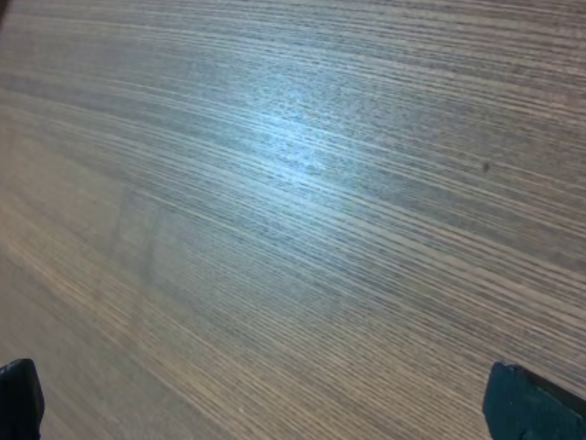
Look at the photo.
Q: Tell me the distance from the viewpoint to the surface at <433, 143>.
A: 0.214 m
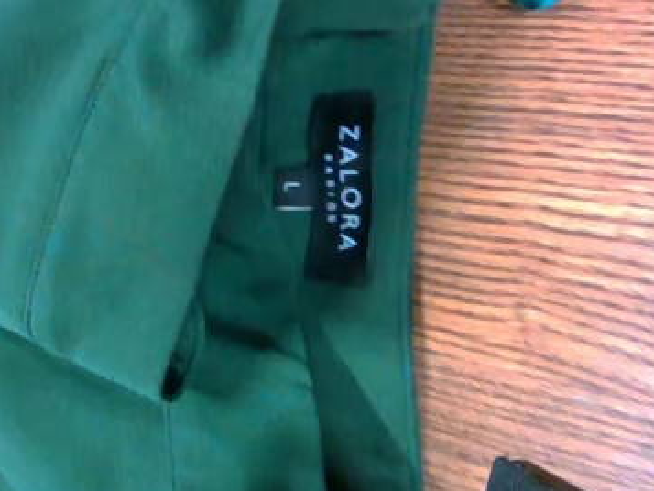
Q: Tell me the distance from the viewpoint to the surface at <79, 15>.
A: 0.118 m
